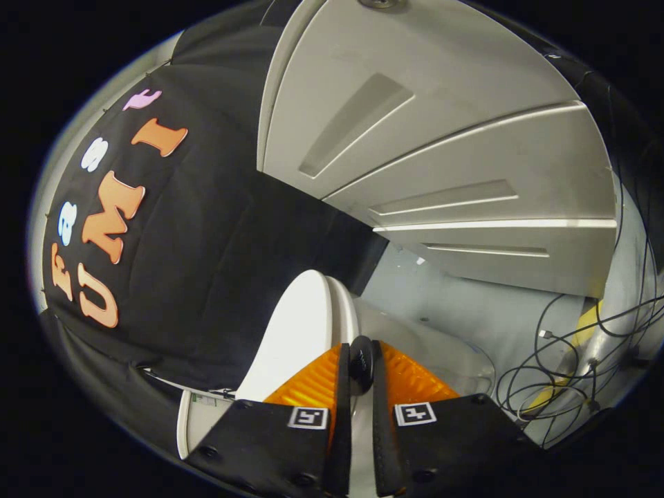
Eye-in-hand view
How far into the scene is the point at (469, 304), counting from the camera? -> 17.0in
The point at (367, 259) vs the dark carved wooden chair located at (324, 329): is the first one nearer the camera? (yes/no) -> I can't find the dark carved wooden chair in this picture.
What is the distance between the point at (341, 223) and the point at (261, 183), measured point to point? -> 18.0in
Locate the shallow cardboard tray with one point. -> I don't see the shallow cardboard tray anywhere in the frame.
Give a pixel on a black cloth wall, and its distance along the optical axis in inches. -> (198, 263), 35.2in
